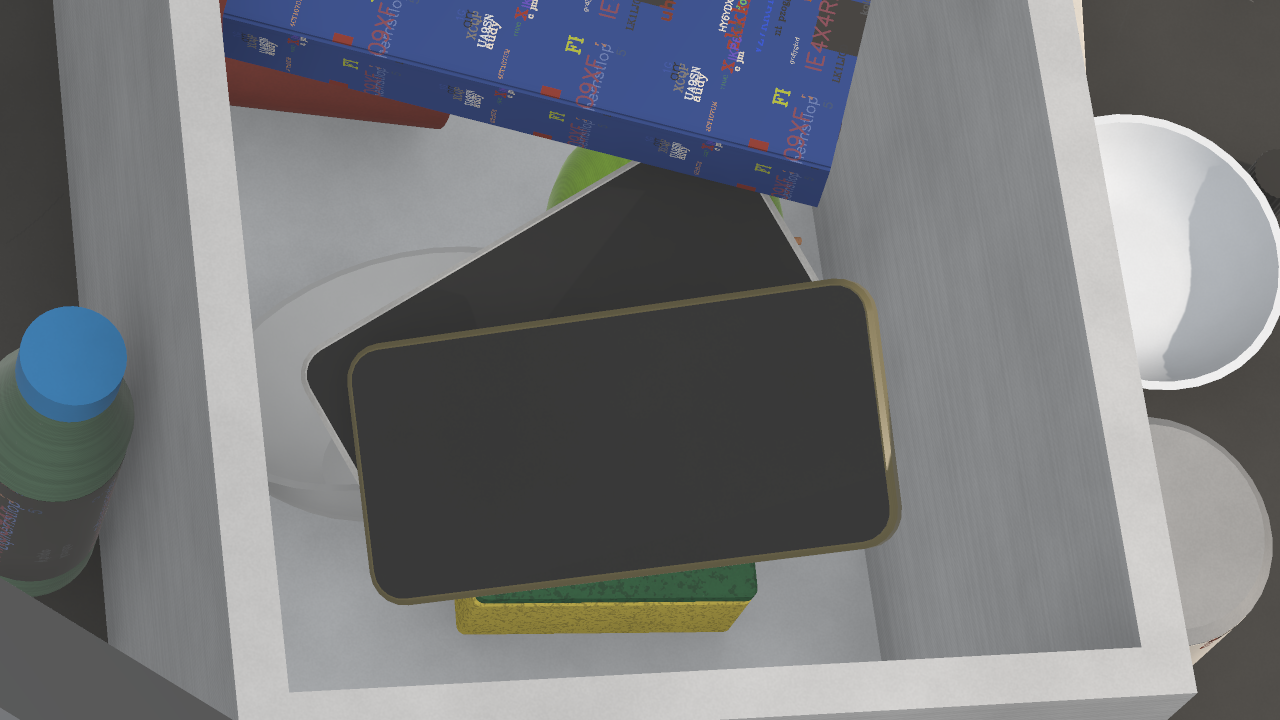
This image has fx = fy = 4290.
Report the depth value at the phone seen at <625, 443>. In meters, please. A rough figure will do.

~1.2 meters

Could you estimate how far the bottle seen at <60, 445> is from the camera (meters)? A rough figure will do.

~1.2 meters

I need the actual distance from the phone seen at <625, 443> to pixel <245, 95>, not the on-screen one. In meters, please. A rough figure will do.

~0.2 meters

Given 2 meters, is pixel <249, 524> nearer the camera than that?

Yes

